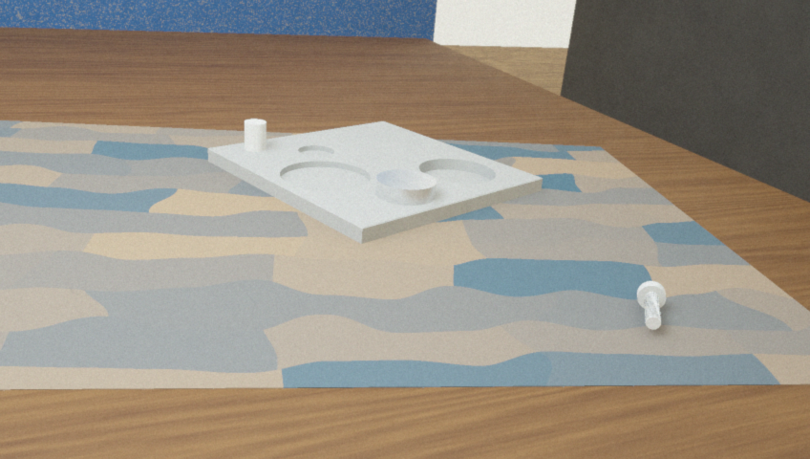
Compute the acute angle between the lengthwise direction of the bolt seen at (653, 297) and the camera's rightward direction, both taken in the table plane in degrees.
approximately 74°
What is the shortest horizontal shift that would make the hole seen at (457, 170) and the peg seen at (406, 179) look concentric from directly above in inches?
approximately 2.3 in
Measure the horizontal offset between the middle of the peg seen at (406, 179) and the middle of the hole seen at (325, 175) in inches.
approximately 2.0 in
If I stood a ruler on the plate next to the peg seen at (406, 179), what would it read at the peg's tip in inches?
approximately 0.3 in
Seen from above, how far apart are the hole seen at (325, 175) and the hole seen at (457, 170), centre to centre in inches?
approximately 3.2 in
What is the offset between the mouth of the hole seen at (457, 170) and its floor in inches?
approximately 0.3 in
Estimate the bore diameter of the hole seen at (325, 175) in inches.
approximately 2.0 in
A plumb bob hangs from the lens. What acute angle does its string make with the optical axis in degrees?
approximately 67°
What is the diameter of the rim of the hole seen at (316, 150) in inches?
approximately 0.9 in
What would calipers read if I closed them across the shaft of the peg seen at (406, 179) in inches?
approximately 1.3 in
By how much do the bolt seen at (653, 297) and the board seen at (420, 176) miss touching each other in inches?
approximately 4.4 in
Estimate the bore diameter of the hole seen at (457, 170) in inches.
approximately 1.8 in
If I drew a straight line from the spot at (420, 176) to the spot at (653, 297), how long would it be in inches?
approximately 5.6 in
